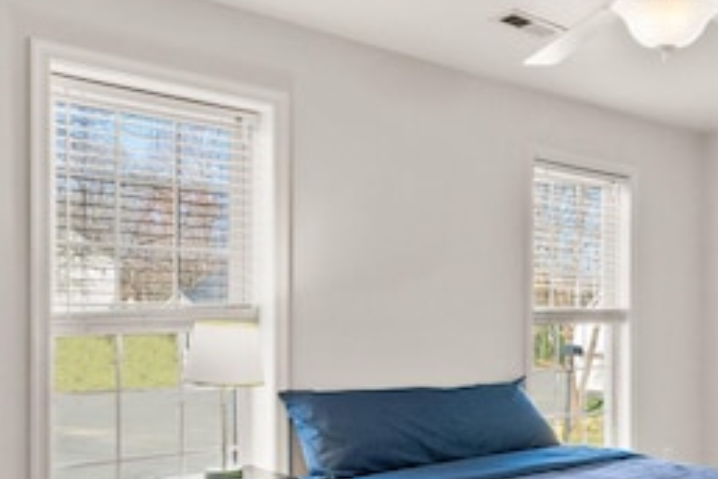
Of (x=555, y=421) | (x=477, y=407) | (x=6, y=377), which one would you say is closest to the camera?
(x=6, y=377)

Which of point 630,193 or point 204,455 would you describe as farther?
point 630,193

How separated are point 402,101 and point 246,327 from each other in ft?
4.27

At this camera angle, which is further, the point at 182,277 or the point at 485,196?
the point at 485,196

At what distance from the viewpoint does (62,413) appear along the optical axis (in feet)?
10.7

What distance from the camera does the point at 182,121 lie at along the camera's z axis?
3.57 meters

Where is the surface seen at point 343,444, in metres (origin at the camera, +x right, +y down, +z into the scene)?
(-0.05, 0.78, 3.37)

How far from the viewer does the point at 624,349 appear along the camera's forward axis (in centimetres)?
486

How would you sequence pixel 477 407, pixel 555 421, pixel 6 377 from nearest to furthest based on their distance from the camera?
pixel 6 377 → pixel 477 407 → pixel 555 421

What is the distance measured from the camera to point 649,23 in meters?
2.52

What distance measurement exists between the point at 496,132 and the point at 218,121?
1.41 meters

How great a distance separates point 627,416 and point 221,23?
297cm

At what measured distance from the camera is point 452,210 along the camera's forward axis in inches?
164

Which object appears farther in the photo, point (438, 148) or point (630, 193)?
point (630, 193)

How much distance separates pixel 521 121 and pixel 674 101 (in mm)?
893

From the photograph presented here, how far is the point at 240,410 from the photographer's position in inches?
143

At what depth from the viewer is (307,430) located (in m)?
3.45

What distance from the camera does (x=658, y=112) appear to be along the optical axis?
4884mm

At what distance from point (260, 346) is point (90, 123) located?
985 mm

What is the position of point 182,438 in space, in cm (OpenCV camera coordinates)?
(-65, 76, 349)

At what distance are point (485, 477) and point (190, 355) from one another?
1.14 meters

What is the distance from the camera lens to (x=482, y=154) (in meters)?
4.31

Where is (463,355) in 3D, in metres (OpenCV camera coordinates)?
(0.50, 0.55, 4.16)
